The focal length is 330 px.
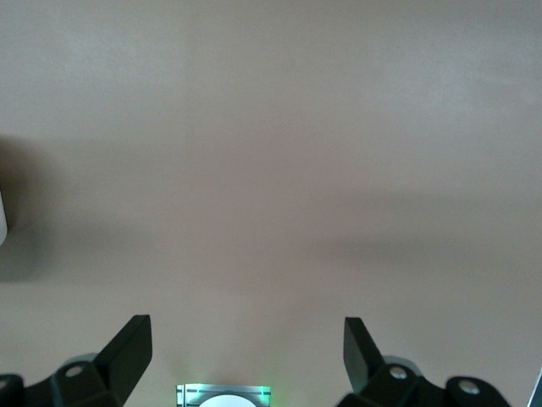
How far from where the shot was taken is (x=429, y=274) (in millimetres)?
617

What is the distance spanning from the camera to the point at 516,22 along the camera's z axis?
501mm

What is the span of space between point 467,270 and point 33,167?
794 mm

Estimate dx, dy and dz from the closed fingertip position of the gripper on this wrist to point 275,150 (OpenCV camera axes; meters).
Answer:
(0.015, -0.149, 0.379)

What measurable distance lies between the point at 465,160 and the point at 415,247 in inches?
6.82

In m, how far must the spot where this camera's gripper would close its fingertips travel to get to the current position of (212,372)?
0.589

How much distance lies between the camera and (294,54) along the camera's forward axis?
50.2cm

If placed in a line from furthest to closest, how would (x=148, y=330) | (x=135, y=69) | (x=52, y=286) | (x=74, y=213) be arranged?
(x=52, y=286), (x=74, y=213), (x=135, y=69), (x=148, y=330)

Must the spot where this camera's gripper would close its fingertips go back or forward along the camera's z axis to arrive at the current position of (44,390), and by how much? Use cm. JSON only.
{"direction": "back", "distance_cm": 6.0}

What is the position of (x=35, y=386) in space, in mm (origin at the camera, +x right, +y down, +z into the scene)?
(-76, 58, 105)

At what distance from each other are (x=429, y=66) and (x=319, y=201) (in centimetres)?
27.6

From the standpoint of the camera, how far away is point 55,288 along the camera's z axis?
0.604 meters

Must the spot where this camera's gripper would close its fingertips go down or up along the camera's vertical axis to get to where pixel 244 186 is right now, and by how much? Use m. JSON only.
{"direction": "up", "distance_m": 0.090}

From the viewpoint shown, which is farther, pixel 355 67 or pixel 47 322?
pixel 47 322

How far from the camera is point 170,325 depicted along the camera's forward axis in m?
0.632

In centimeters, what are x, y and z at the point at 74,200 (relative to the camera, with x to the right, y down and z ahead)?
(-34.1, -0.7, 55.7)

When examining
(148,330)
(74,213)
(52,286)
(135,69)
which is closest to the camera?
(148,330)

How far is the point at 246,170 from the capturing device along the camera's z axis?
0.551m

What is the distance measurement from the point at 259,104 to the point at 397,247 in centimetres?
35.3

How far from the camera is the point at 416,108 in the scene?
0.532 m

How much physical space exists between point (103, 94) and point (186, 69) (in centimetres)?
13.8

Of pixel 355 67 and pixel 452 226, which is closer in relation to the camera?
pixel 355 67

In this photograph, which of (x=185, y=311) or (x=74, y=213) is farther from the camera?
(x=185, y=311)

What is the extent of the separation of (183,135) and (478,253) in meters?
0.575

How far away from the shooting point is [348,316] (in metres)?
0.638

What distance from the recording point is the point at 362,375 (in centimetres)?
11.9

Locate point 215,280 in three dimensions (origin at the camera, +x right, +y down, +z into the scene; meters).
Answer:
(-0.107, 0.140, 0.608)
